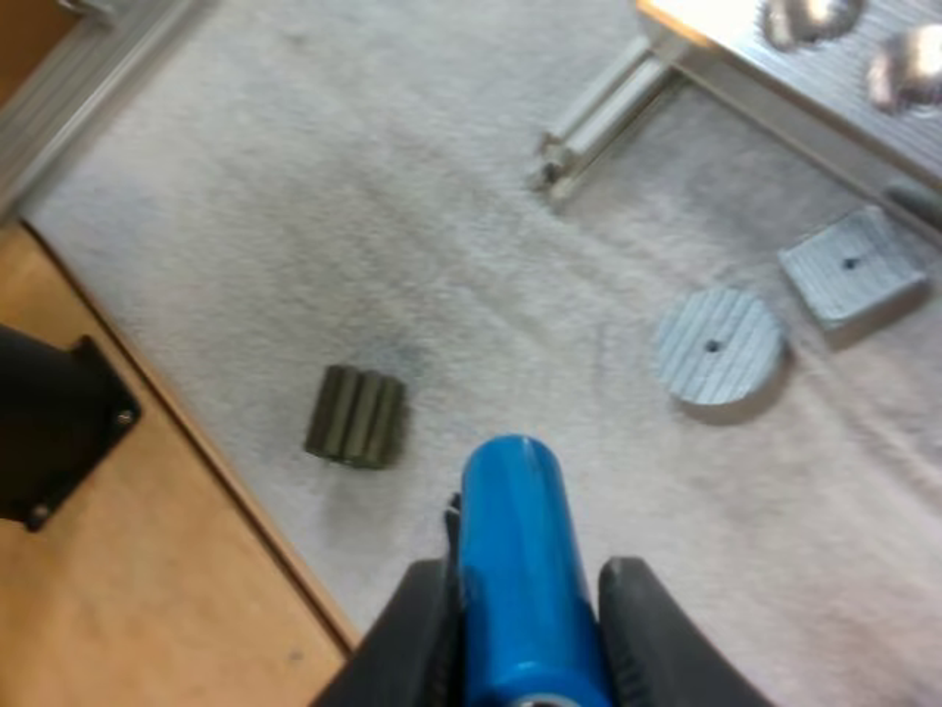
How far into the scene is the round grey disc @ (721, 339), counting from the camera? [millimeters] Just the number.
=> 355
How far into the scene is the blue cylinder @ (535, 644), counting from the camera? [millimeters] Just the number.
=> 93
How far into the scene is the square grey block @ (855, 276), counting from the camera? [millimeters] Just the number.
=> 341
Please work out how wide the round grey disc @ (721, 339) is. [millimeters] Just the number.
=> 48
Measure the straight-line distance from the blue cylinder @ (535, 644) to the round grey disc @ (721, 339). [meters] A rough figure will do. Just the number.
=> 0.28
